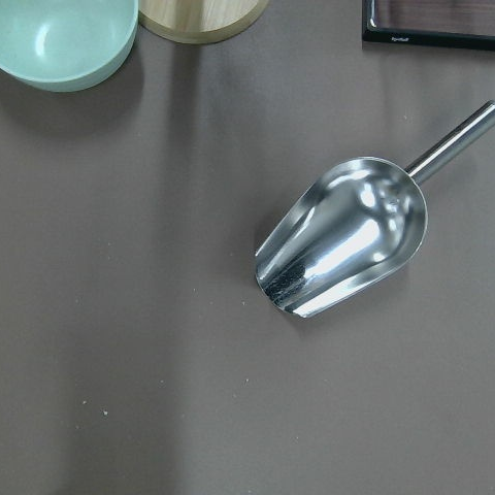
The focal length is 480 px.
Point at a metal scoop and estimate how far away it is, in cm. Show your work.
Location: (354, 229)
Opposite edges: (345, 162), (422, 238)
Span in the image = sqrt((422 - 345)^2 + (238 - 162)^2) = 108 px
True span: about 8.7 cm
Depth = focal length * true span / span in the image = 480 * 8.7 / 108 = 38.7 cm
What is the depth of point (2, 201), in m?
0.413
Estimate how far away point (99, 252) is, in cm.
40.9
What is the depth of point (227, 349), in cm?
39.9
